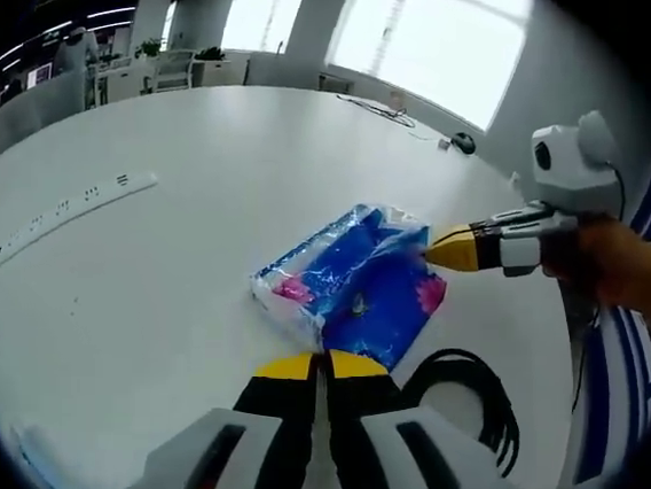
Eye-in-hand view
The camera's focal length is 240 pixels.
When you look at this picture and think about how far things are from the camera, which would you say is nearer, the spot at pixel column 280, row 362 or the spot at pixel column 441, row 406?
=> the spot at pixel column 280, row 362
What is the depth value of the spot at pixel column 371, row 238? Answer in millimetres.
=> 180 mm
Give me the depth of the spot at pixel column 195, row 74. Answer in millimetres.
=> 2043 mm
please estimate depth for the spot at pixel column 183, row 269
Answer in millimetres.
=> 153 mm
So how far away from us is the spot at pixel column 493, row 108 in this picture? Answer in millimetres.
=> 1357 mm
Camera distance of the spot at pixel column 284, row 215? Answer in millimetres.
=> 230 mm
